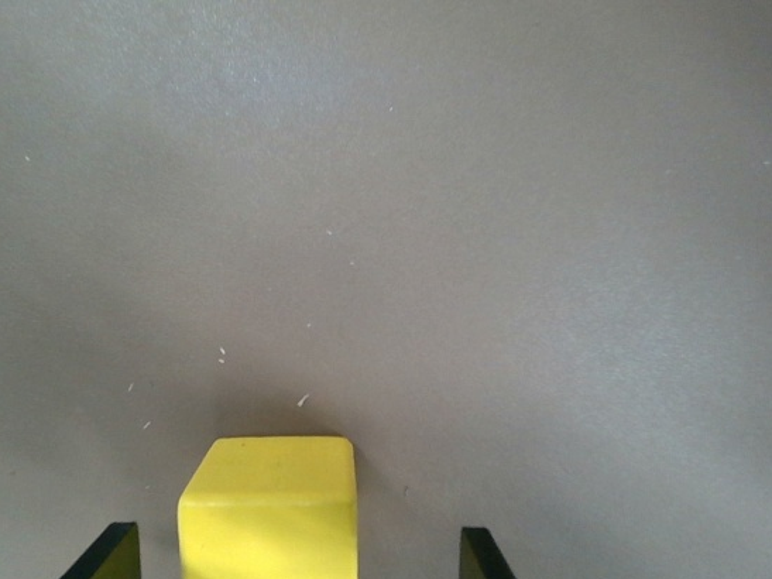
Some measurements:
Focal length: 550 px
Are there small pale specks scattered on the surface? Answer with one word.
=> Yes
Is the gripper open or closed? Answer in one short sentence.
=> The gripper is open.
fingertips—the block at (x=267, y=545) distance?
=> 0.019m.
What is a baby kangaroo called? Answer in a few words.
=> A joey
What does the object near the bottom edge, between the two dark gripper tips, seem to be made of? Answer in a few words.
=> Painted wood or smooth plastic
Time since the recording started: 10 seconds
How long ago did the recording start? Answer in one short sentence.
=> The recording started 10 seconds ago.
